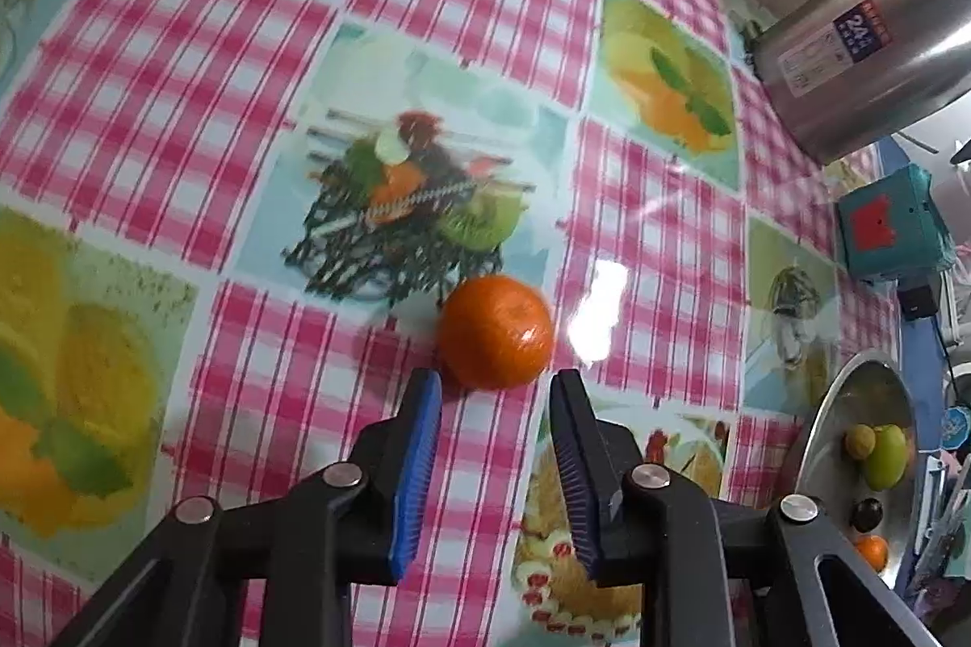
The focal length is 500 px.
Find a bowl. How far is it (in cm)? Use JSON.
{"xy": [818, 426], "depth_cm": 20.7}
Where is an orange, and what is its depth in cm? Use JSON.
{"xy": [496, 343], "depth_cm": 15.5}
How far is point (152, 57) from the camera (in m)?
0.152
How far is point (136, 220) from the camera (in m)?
0.138
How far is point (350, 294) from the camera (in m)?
0.166
